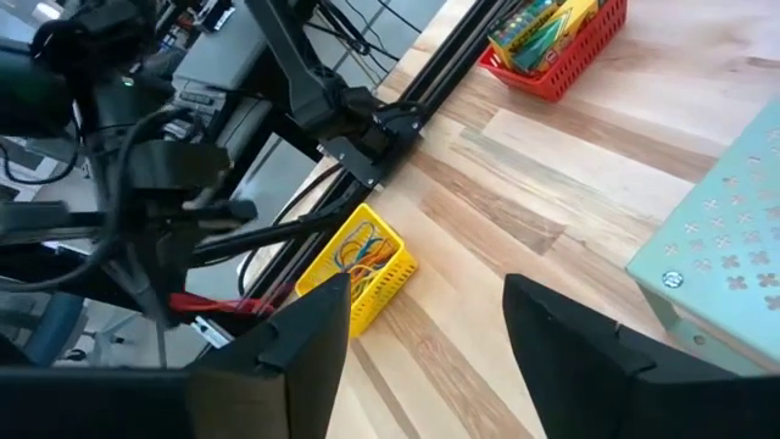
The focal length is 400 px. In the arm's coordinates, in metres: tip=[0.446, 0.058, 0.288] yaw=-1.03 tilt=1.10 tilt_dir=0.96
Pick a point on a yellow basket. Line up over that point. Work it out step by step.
Yellow basket: pixel (399, 268)
Going straight down, the gripper lands at: (646, 416)
Error right in the picture ≈ -0.202 m
Error up in the picture ≈ 0.172 m
Picture right, in the arm's axes = (cos(yaw), sin(yaw)) = (cos(-1.03), sin(-1.03)) = (0.515, -0.857)
Picture up, in the arm's axes = (-sin(yaw), cos(yaw)) = (0.857, 0.515)
Move = error right × picture right + error up × picture up = -0.202 × (0.515, -0.857) + 0.172 × (0.857, 0.515) = (0.043, 0.262) m
Target = tip + move = (0.446, 0.058) + (0.043, 0.262) = (0.489, 0.320) m
Length of the move = √(0.043² + 0.262²) = 0.266 m
Lined up before the move (within 0.02 m)? 0.266 ≥ 0.02, so no
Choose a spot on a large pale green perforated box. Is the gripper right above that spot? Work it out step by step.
Large pale green perforated box: pixel (705, 266)
Going straight down, the gripper lands at: (646, 416)
Error right in the picture ≈ 0.069 m
Error up in the picture ≈ 0.051 m
Picture right, in the arm's axes = (cos(yaw), sin(yaw)) = (cos(-1.03), sin(-1.03)) = (0.515, -0.857)
Picture up, in the arm's axes = (-sin(yaw), cos(yaw)) = (0.857, 0.515)
Move = error right × picture right + error up × picture up = 0.069 × (0.515, -0.857) + 0.051 × (0.857, 0.515) = (0.079, -0.033) m
Target = tip + move = (0.446, 0.058) + (0.079, -0.033) = (0.525, 0.025) m
Length of the move = √(0.079² + (-0.033)²) = 0.086 m
Lined up (within 0.02 m)? 0.086 ≥ 0.02, so no
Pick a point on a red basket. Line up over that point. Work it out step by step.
Red basket: pixel (549, 85)
Going straight down, the gripper lands at: (646, 416)
Error right in the picture ≈ 0.016 m (measured in the arm's xy plane; from this camera angle, the point appears left of the landing spot)
Error up in the picture ≈ 0.337 m
Picture right, in the arm's axes = (cos(yaw), sin(yaw)) = (cos(-1.03), sin(-1.03)) = (0.515, -0.857)
Picture up, in the arm's axes = (-sin(yaw), cos(yaw)) = (0.857, 0.515)
Move = error right × picture right + error up × picture up = 0.016 × (0.515, -0.857) + 0.337 × (0.857, 0.515) = (0.297, 0.160) m
Target = tip + move = (0.446, 0.058) + (0.297, 0.160) = (0.743, 0.218) m
Length of the move = √(0.297² + 0.160²) = 0.337 m
Lined up before the move (within 0.02 m)? 0.337 ≥ 0.02, so no
